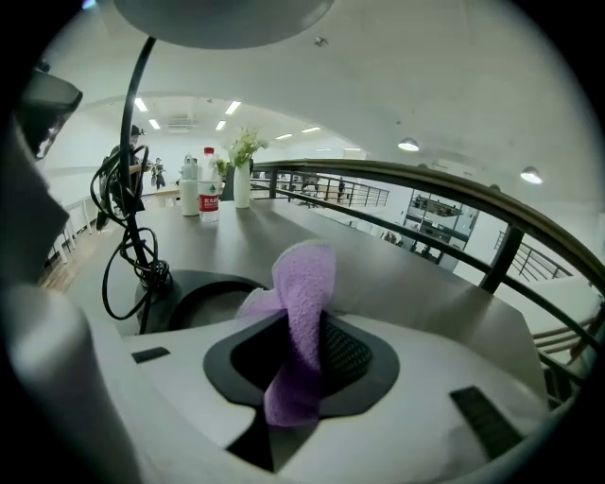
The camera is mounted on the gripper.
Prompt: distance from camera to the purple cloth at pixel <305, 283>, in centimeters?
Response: 9.8

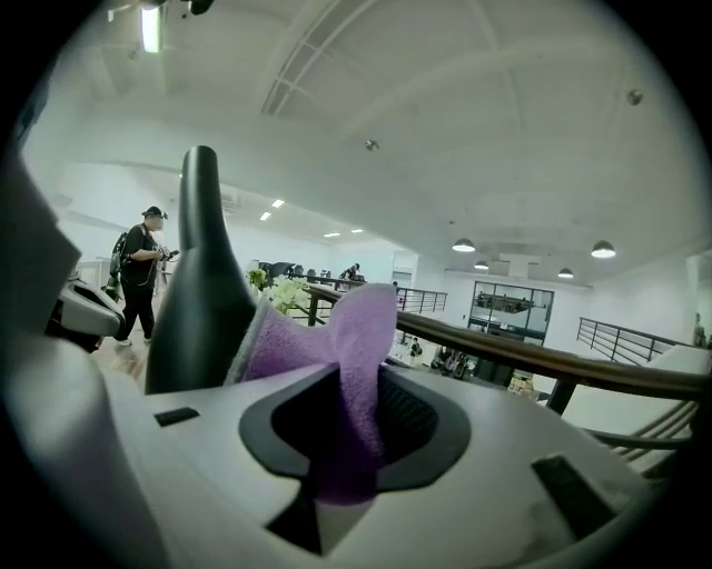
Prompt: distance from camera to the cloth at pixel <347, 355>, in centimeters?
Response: 9.6

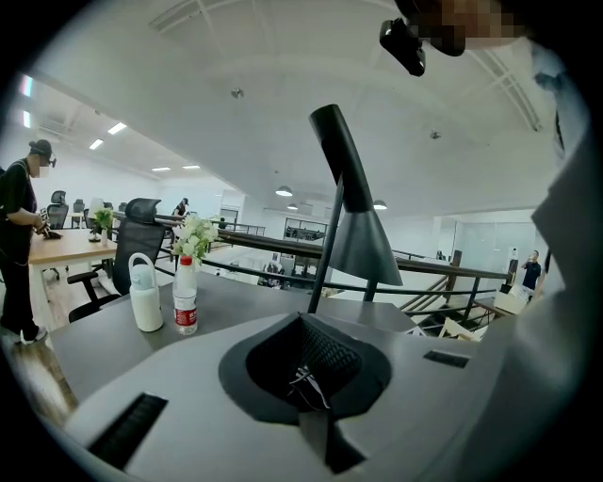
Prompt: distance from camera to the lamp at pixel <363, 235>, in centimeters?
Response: 18.9

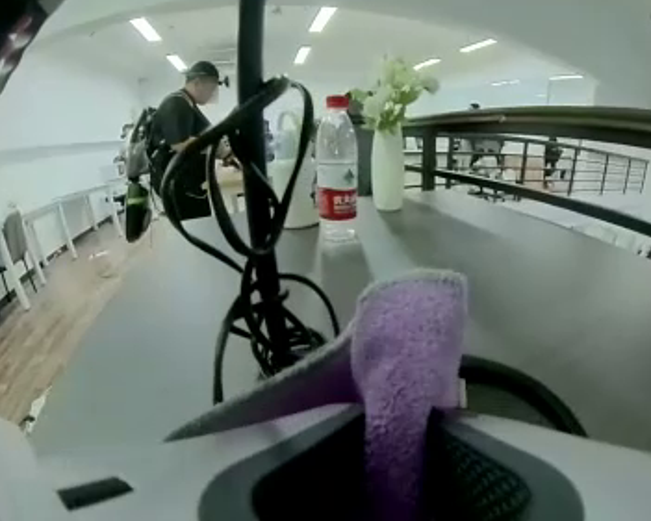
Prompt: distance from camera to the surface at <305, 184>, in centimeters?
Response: 51.2

